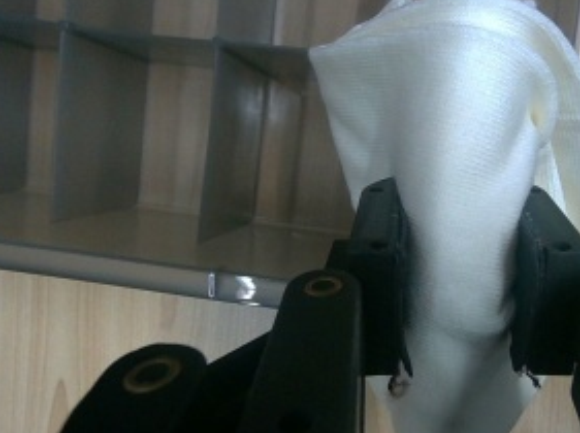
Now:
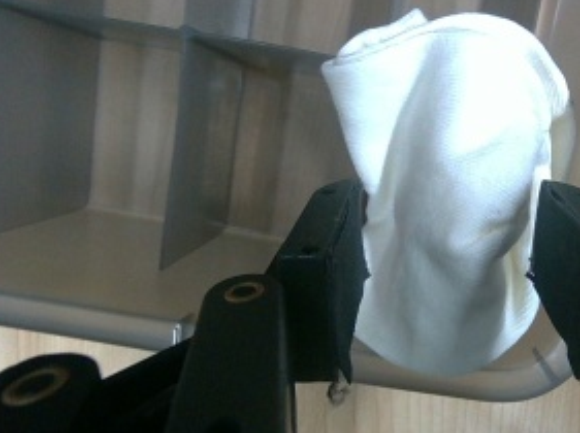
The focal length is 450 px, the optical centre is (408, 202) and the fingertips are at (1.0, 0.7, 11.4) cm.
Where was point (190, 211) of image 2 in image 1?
[222, 203]
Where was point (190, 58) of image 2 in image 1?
[222, 66]
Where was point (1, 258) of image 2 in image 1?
[69, 234]
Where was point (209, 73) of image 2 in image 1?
[237, 80]
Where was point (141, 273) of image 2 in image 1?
[181, 256]
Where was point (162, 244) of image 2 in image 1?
[198, 232]
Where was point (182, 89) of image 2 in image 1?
[215, 94]
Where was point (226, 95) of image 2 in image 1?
[252, 102]
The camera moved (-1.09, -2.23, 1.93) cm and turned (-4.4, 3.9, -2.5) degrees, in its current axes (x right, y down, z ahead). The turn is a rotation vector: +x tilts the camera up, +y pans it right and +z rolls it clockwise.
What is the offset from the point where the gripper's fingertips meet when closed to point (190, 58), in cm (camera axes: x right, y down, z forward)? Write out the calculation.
Same point in image 1: (222, 66)
Lens distortion: small
Corrected for the turn = (222, 66) rotated by (4.4, -3.9, 2.5) degrees = (187, 13)
Shift in y = 13 - 58 = -45 px
Pixels from centre = 13 - 202 = -189 px
Depth = (focal length * move down - pixels from centre * move ahead) / shift = (450 * (-2.23) - (-189) * 1.93) / (-45) = (-1003.5 - (-364.77)) / (-45) = -638.73 / (-45) = 14.2 cm
Right of the camera = (x - centre x) * depth / focal length = (190 - 408) * 14.2 / 450 = -6.9 cm
Down from the camera = (y - centre y) * depth / focal length = (58 - 202) * 14.2 / 450 = -4.5 cm
From the fingertips = (right, down, depth) - fingertips = (-6.9, -4.5, 14.2) - (1.0, 0.7, 11.4) = (-7.9, -5.2, 2.8) cm
Between the fingers? no
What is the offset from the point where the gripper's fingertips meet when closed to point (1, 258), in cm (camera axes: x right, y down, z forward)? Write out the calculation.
Same point in image 1: (69, 234)
Lens distortion: small
Corrected for the turn = (69, 234) rotated by (4.4, -3.9, 2.5) degrees = (18, 184)
Shift in y = 184 - 258 = -74 px
Pixels from centre = 184 - 202 = -18 px
Depth = (focal length * move down - pixels from centre * move ahead) / shift = (450 * (-2.23) - (-18) * 1.93) / (-74) = (-1003.5 - (-34.74)) / (-74) = -968.76 / (-74) = 13.1 cm
Right of the camera = (x - centre x) * depth / focal length = (1 - 408) * 13.1 / 450 = -11.8 cm
Down from the camera = (y - centre y) * depth / focal length = (258 - 202) * 13.1 / 450 = 1.6 cm
From the fingertips = (right, down, depth) - fingertips = (-11.8, 1.6, 13.1) - (1.0, 0.7, 11.4) = (-12.8, 0.9, 1.7) cm
Between the fingers? no
